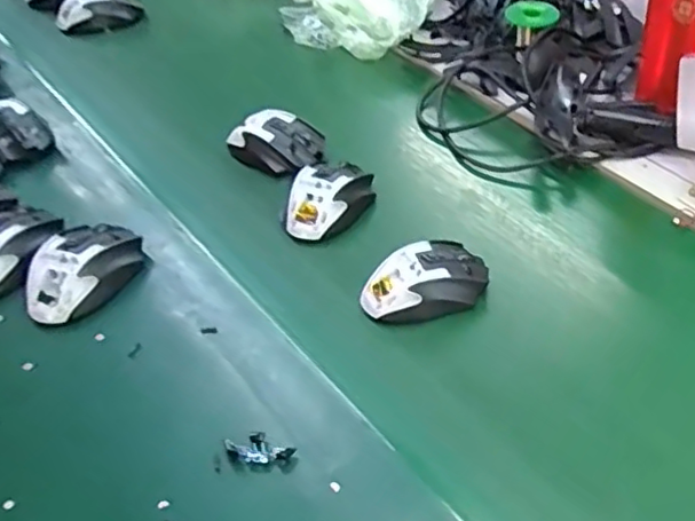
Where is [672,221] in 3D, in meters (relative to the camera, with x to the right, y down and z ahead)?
(0.337, -0.042, 0.662)

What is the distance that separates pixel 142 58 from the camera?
3.693 ft

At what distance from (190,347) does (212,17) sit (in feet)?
2.416

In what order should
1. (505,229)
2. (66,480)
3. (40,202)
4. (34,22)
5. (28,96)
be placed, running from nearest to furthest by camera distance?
(66,480) < (505,229) < (40,202) < (28,96) < (34,22)

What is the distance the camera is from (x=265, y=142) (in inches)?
31.84

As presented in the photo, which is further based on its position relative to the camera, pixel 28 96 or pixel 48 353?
pixel 28 96

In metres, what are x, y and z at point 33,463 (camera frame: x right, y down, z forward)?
(-0.226, 0.156, 0.554)

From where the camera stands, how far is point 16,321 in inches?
26.40

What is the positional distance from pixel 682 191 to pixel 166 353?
1.759 feet

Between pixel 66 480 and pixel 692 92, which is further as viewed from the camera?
pixel 692 92

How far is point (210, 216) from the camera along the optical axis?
87.3 centimetres

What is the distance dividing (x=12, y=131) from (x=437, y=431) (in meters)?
0.575

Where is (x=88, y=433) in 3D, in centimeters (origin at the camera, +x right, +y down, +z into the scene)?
(-19.1, 13.7, 56.3)

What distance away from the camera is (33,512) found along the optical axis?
0.518 meters

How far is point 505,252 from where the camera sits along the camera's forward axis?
0.669 m

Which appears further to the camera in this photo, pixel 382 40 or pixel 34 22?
pixel 34 22

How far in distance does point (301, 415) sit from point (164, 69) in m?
0.708

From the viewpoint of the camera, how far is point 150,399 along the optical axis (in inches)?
22.66

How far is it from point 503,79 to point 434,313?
0.408 m

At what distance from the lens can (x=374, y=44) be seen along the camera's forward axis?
0.972 m

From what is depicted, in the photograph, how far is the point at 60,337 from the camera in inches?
25.84

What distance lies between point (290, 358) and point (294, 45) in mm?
624

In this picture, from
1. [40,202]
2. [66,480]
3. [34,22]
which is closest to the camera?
[66,480]
